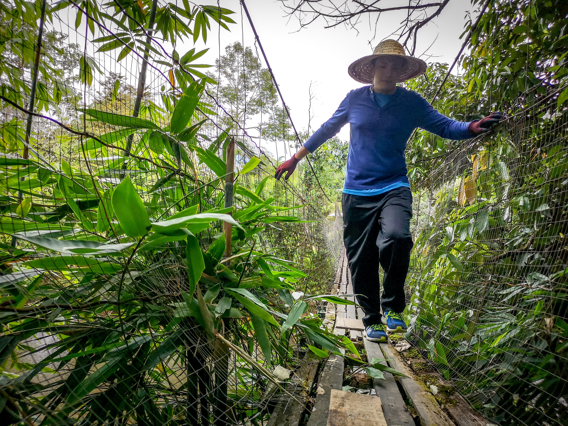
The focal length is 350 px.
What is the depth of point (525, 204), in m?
1.514
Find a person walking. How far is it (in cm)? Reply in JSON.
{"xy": [382, 176], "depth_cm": 196.9}
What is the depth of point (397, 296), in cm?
179.8
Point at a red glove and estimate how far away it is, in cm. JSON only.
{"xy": [484, 123], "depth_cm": 165.2}
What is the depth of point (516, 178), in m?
1.544
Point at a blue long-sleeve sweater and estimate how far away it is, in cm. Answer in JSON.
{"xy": [382, 134], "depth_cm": 201.7}
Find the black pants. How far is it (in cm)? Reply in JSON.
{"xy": [377, 245], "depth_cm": 186.1}
